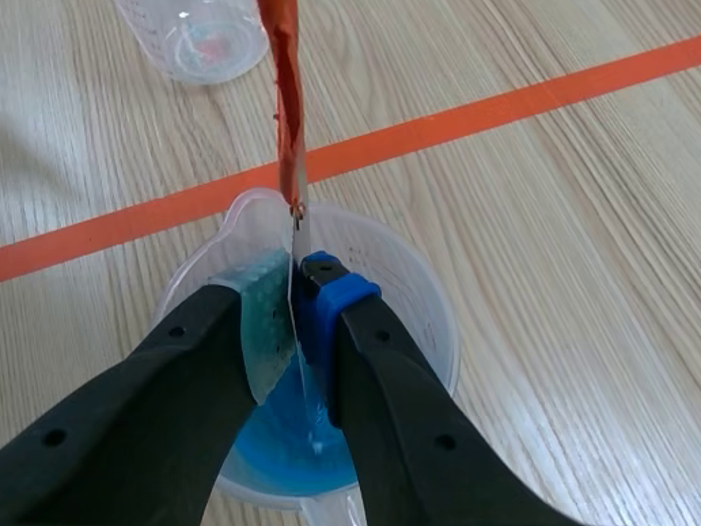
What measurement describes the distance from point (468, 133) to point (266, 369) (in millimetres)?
214

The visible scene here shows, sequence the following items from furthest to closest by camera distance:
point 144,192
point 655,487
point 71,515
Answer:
point 144,192 > point 655,487 > point 71,515

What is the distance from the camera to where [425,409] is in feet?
0.228

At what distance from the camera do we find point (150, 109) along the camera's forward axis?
303 millimetres

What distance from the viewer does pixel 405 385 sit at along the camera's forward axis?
74 millimetres

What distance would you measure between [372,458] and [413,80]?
265 mm

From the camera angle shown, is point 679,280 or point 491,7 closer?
point 679,280

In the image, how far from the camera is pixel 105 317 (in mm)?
255

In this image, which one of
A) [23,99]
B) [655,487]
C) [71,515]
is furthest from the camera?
[23,99]

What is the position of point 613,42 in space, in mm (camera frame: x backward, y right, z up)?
(-312, 156, 131)

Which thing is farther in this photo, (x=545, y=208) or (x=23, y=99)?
(x=23, y=99)

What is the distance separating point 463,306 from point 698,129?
169 mm

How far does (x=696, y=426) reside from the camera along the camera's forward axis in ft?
0.747

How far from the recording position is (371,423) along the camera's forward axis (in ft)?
0.258

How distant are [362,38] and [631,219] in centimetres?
18.3

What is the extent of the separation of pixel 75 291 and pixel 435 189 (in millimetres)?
188

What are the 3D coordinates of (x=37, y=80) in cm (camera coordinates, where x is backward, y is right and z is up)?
(-31.4, -18.8, 11.0)

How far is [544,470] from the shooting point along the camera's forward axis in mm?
223

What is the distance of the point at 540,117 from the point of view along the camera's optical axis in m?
0.293

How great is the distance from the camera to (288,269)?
0.122 meters

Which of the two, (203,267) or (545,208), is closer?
(203,267)

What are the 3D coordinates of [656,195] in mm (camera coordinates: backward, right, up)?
(-272, 158, 35)

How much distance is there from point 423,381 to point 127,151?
26.7 centimetres
